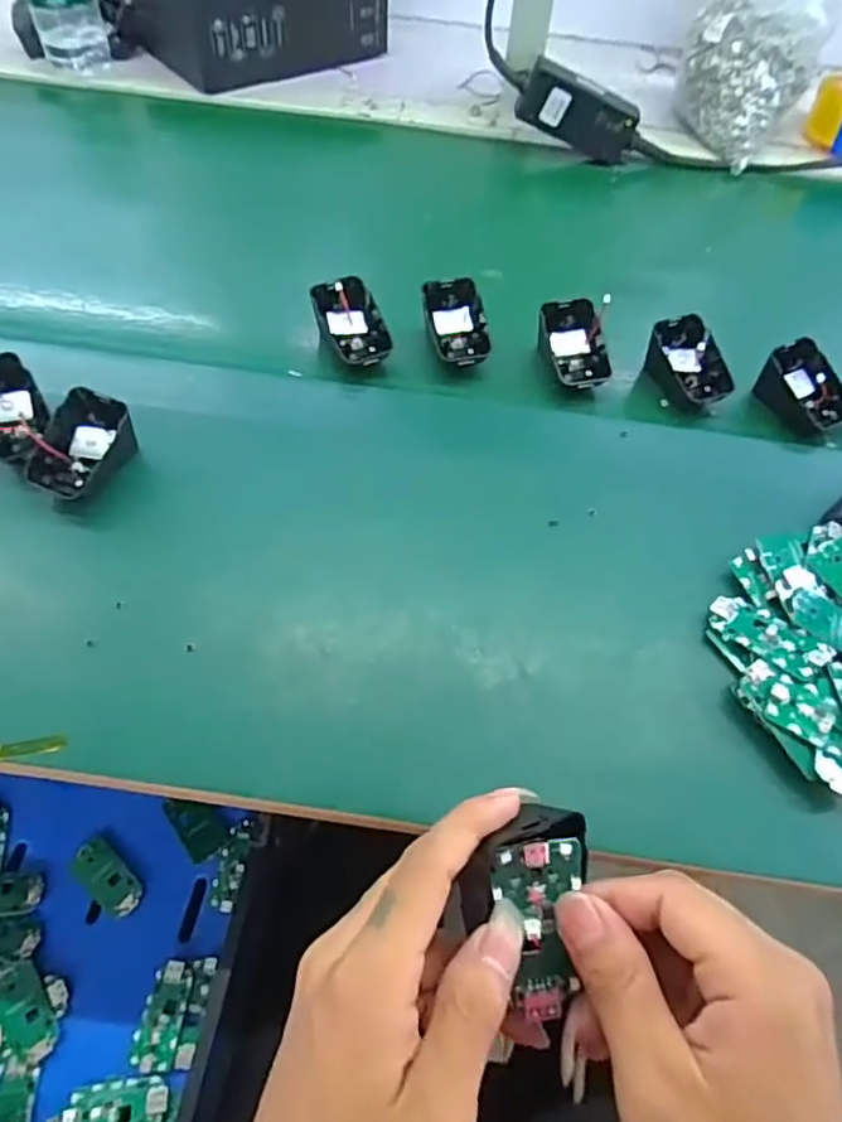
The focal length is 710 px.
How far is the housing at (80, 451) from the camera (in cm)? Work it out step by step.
Opposite edges: (115, 398), (59, 498)
Actual span ≈ 7.1 cm
Apparent span = √((115 − 59)² + (498 − 398)²) = 115 px
Distance from the camera = focal length × actual span ÷ apparent span = 710 × 7.1 ÷ 115 = 43.8 cm
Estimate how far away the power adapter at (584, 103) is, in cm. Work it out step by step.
Opposite edges: (525, 85), (632, 142)
Actual span ≈ 11.8 cm
Apparent span = √((632 − 525)² + (142 − 85)²) = 121 px
Distance from the camera = focal length × actual span ÷ apparent span = 710 × 11.8 ÷ 121 = 69.2 cm
